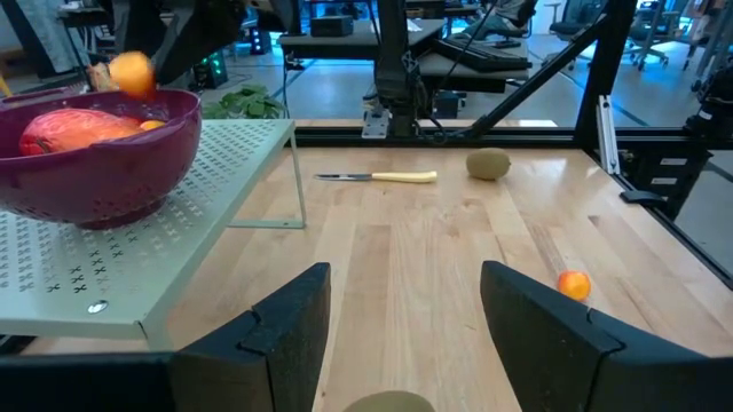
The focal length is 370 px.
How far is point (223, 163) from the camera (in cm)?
34.7
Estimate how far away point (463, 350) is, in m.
0.345
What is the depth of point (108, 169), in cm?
20.7
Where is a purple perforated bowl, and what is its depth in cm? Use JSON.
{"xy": [95, 187], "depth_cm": 21.1}
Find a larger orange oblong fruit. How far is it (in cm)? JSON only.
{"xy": [131, 66], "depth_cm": 27.1}
